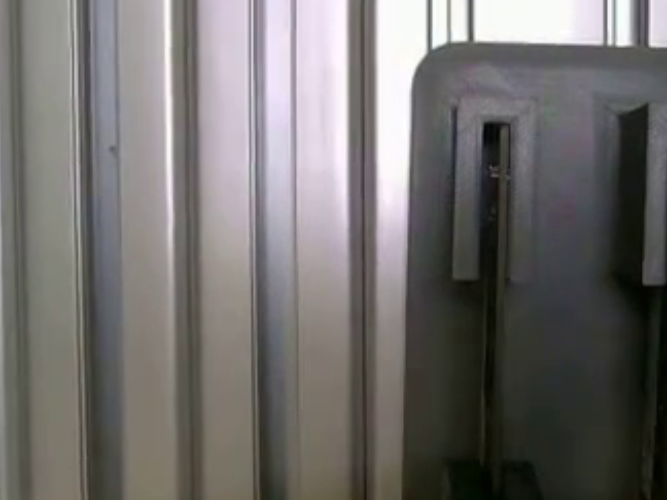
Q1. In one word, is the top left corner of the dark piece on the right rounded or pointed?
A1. Rounded

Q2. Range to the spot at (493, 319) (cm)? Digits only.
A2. 17.0

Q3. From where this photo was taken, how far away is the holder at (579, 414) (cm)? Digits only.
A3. 17.4

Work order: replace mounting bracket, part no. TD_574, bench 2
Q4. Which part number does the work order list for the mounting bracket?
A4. The work order lists part number TD_574.

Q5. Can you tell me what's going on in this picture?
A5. This is a close view of a pale surface with long vertical ridges and grooves. On the right, a dark grey piece stands in front of it, with raised slot-like brackets and a thin upright strip sitting in one of them. Bright light washes out the upper middle of the picture.

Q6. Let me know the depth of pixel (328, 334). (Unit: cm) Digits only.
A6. 18.7

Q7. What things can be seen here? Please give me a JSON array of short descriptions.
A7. ["pale surface with vertical ridges", "dark grey panel", "raised slot-like brackets", "thin upright strip in a slot"]

